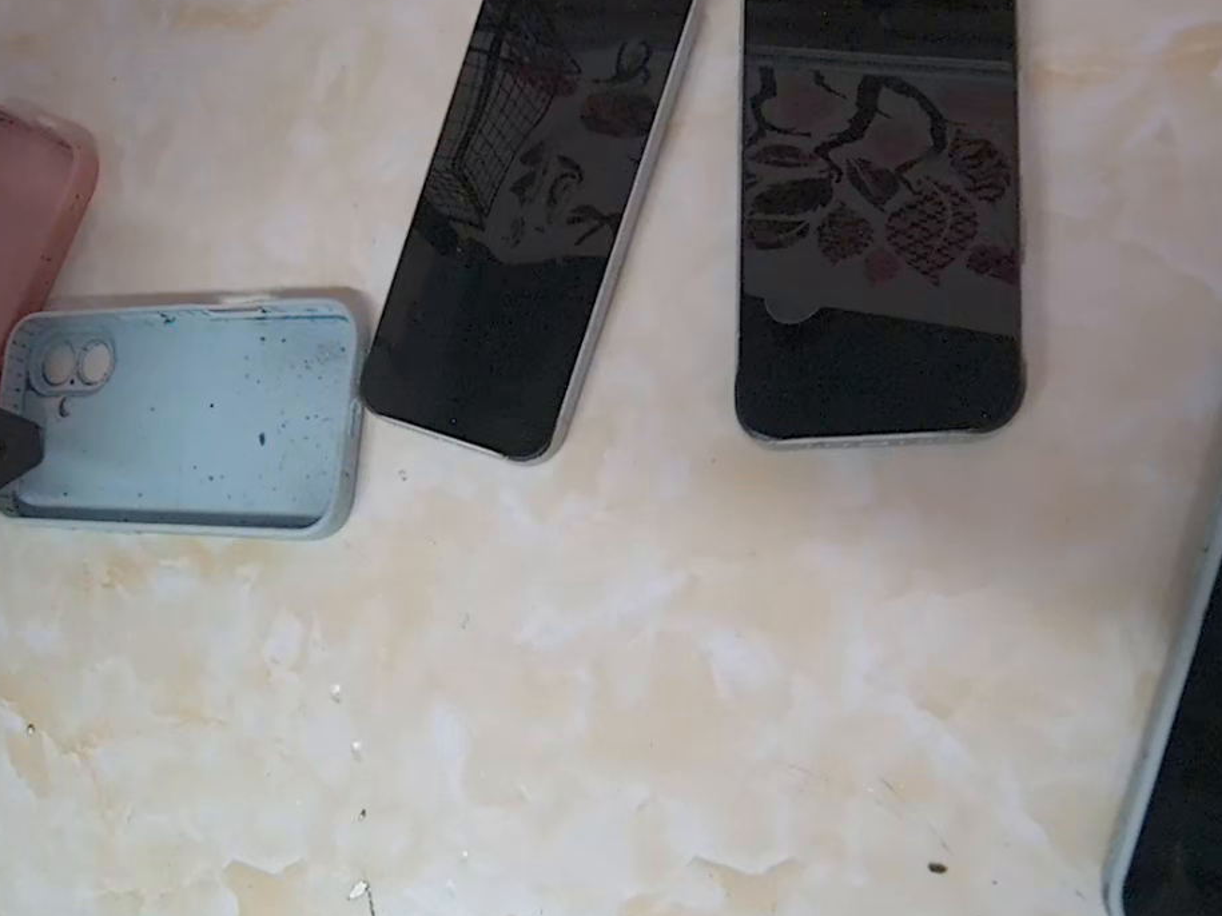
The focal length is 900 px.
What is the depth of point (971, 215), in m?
0.229
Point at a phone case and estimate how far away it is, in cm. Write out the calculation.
Location: (194, 406)
Edge pixels: (177, 532), (182, 303)
Size in pixels = √((182 − 177)² + (532 − 303)²) = 229 px
True size ≈ 7.7 cm
Distance = focal length × true size / size in pixels = 900 × 7.7 / 229 = 30.3 cm
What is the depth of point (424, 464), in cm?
28.3
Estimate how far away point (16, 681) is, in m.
0.329
